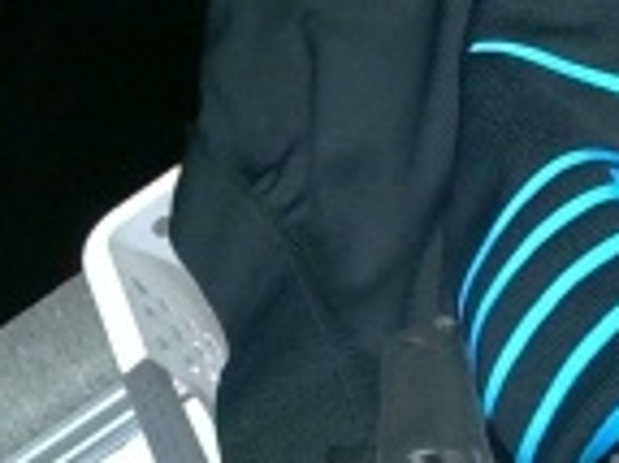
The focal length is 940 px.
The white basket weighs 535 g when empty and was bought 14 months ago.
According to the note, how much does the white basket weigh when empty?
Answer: 535 g
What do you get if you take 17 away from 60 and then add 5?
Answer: 48
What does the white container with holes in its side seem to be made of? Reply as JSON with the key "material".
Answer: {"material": "plastic"}
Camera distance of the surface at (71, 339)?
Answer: 1.339 m
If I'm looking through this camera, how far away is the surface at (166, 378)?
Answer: 0.294 m
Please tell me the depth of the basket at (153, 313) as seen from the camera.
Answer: 0.327 m
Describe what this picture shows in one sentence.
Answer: Dark cloth, some of it marked with bright blue curved lines, hangs over the side of a white basket with holes in it.
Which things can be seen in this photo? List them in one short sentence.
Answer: Dark fabric, some fabric with bright blue stripes, a white plastic basket, and parts of a dark gripper.
